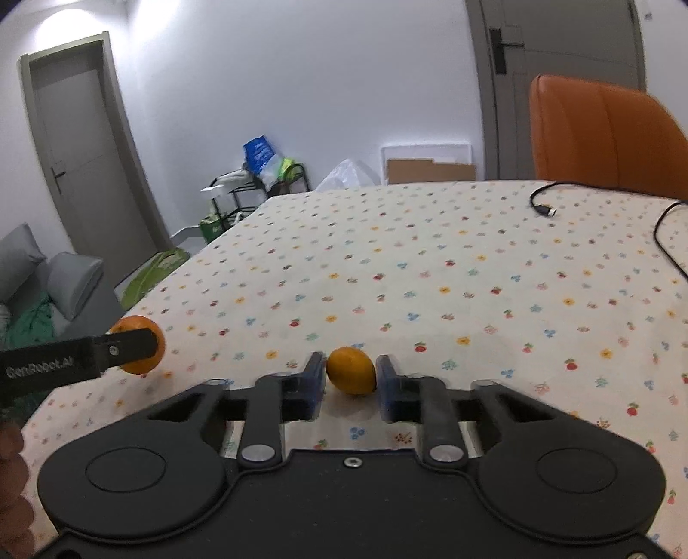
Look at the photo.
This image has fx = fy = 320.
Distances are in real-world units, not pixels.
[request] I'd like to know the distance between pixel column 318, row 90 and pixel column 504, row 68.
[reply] 0.93 m
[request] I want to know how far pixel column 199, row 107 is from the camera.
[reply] 1.70 m
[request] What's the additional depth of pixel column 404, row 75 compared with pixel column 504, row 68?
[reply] 0.20 m
